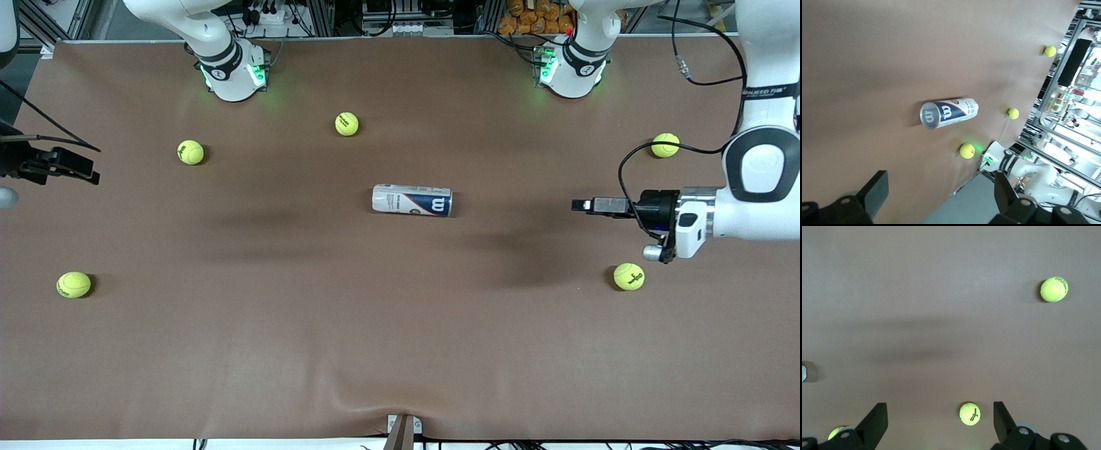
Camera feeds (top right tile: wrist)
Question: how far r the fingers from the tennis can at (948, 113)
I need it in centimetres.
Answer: 35.5

